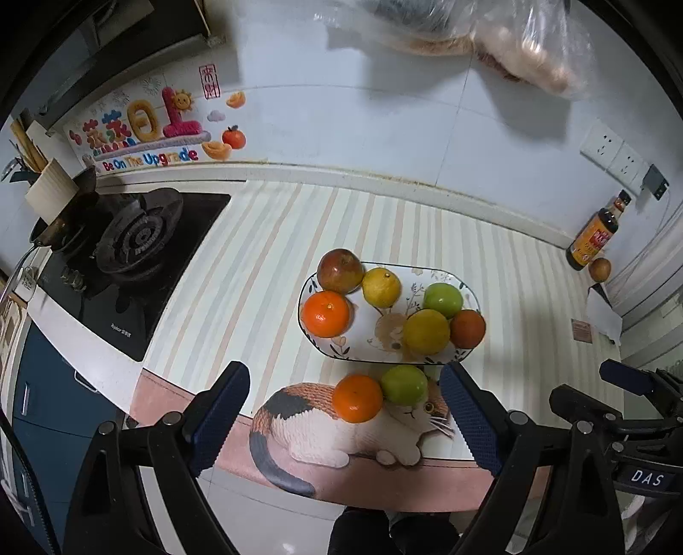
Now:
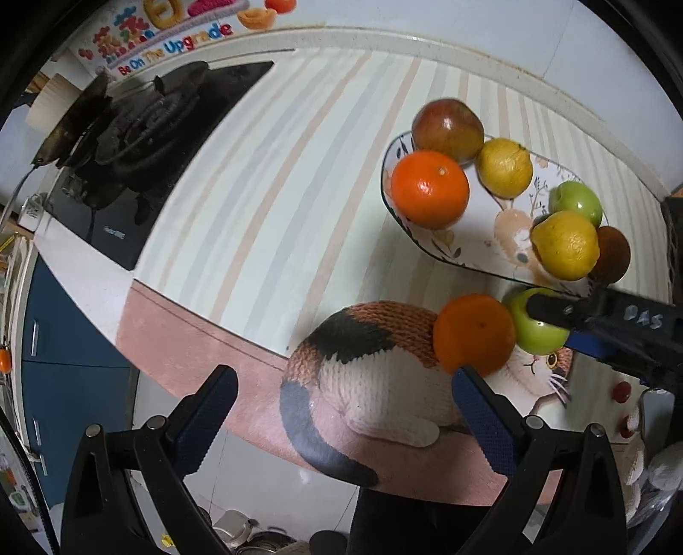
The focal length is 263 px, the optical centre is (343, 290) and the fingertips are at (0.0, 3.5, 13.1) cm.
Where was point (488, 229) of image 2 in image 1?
[370, 331]
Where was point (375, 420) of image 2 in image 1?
[307, 452]
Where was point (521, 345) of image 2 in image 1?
[392, 402]
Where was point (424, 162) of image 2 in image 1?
[319, 302]
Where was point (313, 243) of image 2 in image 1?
[262, 350]
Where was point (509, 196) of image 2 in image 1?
[386, 306]
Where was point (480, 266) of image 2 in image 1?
[359, 358]
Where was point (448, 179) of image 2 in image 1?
[333, 311]
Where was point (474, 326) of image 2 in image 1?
[351, 394]
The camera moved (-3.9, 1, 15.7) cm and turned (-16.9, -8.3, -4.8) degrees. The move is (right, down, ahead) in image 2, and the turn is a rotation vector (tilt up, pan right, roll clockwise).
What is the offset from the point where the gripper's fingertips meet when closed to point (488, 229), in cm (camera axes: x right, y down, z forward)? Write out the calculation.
In image 1: (370, 331)
Lens distortion: too large to triangulate
Depth ~ 20.9 cm
Right of the camera ~ 13.3 cm
Down from the camera ~ -5.6 cm
Offset = (right, down, depth) - fingertips = (13.3, -5.6, 20.9) - (0.0, 3.5, 13.1) = (13.3, -9.1, 7.8) cm
If I closed now, would that point be between the fingertips? no
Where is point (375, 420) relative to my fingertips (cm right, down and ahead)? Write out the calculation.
In image 1: (307, 452)
Lens distortion: too large to triangulate
Depth ~ 19.0 cm
Right of the camera ~ 2.5 cm
Down from the camera ~ 10.4 cm
Offset = (right, down, depth) - fingertips = (2.5, 10.4, 19.0) - (0.0, 3.5, 13.1) = (2.5, 6.9, 5.9) cm
If I closed now, would that point be between the fingertips? no
